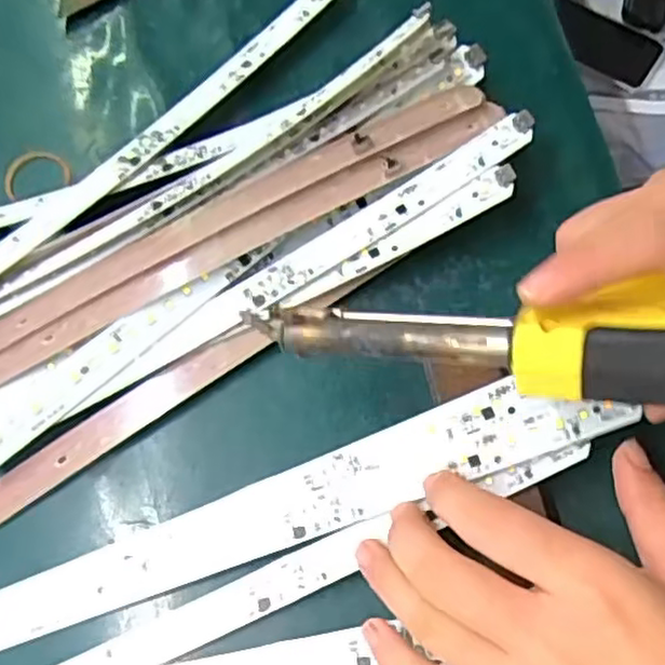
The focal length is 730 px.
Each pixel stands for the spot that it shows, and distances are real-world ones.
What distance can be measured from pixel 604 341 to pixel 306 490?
13.6cm

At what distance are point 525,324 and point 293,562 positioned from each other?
13.6 cm

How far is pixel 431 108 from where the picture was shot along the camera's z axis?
0.34 m

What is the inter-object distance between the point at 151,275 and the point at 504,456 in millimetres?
172

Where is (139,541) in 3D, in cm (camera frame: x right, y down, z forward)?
(-7.8, 8.8, 30.5)

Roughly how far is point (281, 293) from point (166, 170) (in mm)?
89

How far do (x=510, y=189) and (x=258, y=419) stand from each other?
5.90 inches

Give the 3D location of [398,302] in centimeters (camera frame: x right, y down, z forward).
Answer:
(3.2, -1.2, 34.2)

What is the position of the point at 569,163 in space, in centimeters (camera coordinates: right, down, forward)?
(11.7, -8.0, 35.6)

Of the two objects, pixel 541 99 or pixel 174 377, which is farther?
pixel 541 99

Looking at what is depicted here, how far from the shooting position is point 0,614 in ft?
1.00

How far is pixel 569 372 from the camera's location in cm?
22.4

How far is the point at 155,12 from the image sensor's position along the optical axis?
43.1cm

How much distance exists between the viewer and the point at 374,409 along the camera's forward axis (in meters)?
0.32

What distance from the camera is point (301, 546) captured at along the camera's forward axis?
11.37 inches

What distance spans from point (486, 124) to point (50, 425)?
0.23 m

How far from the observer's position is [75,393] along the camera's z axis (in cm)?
32.9

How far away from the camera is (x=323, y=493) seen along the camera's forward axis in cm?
29.2

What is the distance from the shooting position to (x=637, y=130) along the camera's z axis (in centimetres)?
77.9
